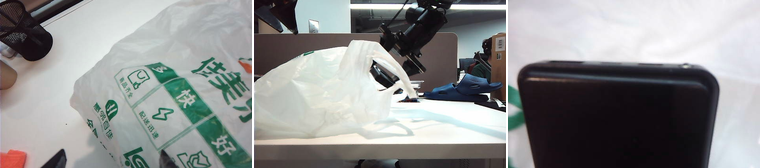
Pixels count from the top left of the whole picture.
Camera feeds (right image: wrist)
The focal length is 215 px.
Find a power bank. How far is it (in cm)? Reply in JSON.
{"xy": [619, 142], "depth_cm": 7.8}
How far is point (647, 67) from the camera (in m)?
0.07
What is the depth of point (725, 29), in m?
0.18
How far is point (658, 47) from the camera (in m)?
0.22
